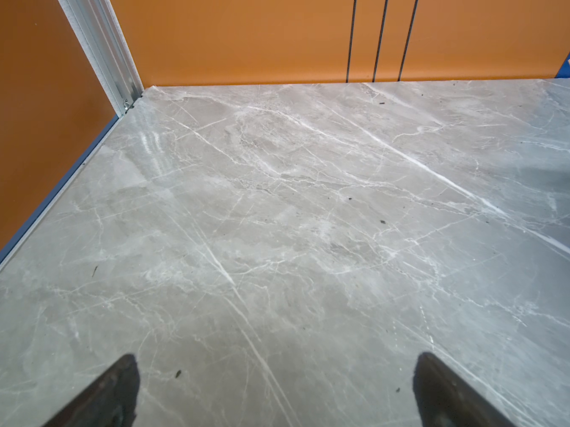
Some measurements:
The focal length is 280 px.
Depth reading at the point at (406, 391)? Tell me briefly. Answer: Roughly 15.7 cm.
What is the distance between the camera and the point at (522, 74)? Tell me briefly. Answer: I'd say 39.3 cm.
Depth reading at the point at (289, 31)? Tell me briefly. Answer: 37.9 cm or so.
